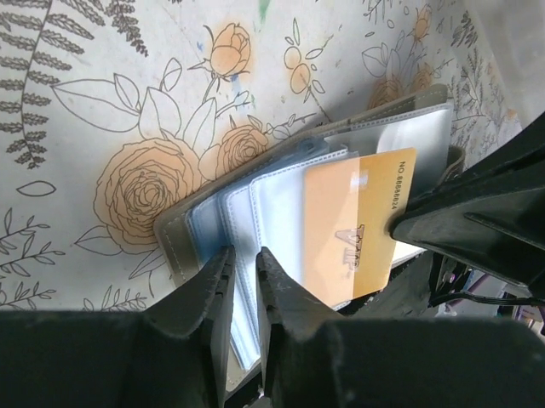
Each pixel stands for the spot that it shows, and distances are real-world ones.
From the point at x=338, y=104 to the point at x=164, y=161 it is 96 mm.
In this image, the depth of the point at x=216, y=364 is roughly 86 mm.
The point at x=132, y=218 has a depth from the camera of 120 mm.
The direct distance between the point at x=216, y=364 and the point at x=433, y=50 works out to 226 mm.
